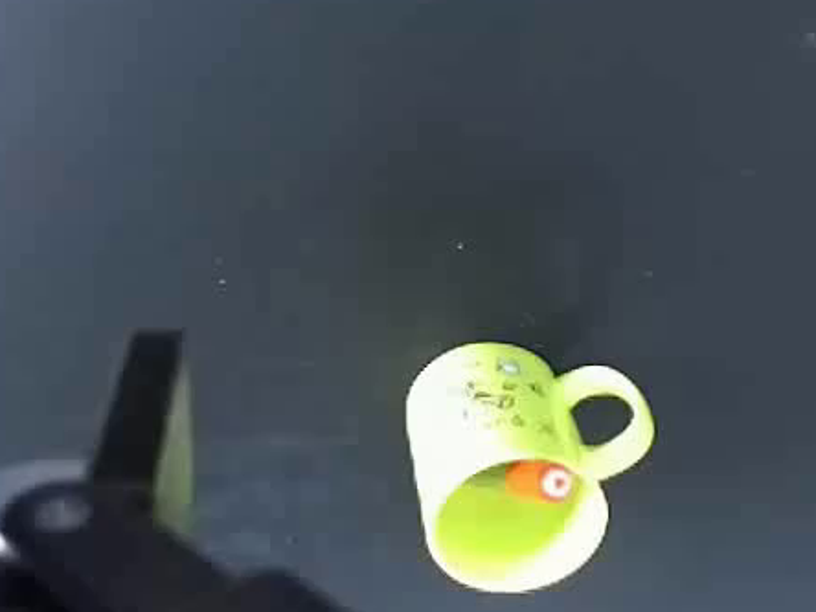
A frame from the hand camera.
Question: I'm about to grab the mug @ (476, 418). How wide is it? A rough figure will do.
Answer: approximately 0.10 m

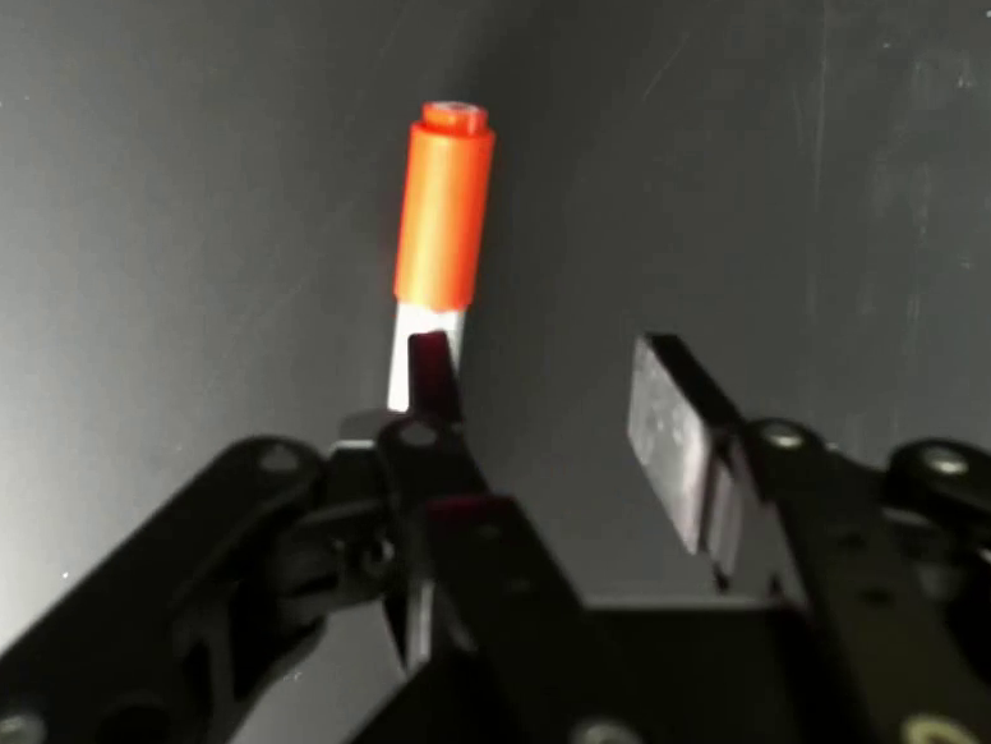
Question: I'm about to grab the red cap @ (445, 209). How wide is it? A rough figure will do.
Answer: approximately 0.02 m

